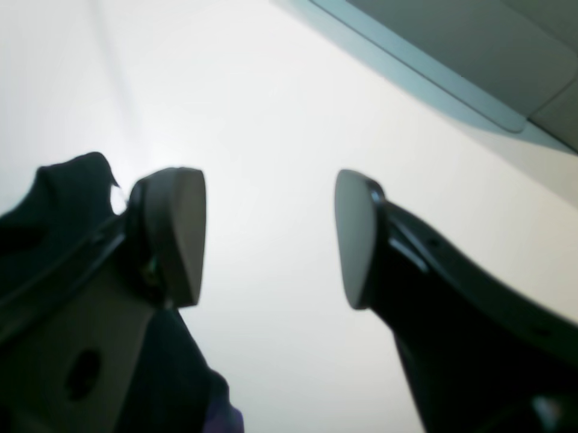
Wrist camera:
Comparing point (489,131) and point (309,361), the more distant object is point (489,131).
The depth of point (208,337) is 21.8 centimeters.
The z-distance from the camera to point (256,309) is 23.7 centimeters.
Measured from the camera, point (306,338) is 23.9 centimeters away.
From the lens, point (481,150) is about 41.6 centimeters away.
